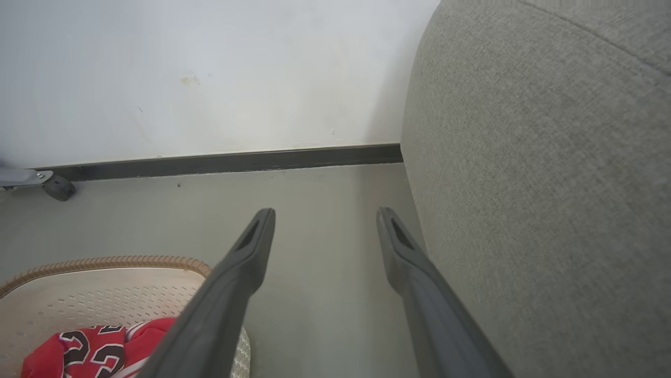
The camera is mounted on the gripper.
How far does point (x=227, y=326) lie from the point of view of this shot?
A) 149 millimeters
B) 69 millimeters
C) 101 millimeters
B) 69 millimeters

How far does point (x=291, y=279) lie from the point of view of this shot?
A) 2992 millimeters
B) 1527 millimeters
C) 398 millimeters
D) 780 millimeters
C) 398 millimeters

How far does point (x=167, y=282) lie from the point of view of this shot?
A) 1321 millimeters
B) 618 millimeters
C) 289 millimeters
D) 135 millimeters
C) 289 millimeters

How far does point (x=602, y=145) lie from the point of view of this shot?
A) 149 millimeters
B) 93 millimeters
B) 93 millimeters

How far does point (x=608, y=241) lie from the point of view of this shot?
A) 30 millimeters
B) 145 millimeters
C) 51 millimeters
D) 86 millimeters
D) 86 millimeters

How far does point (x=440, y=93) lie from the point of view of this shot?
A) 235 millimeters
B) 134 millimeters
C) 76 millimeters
A) 235 millimeters

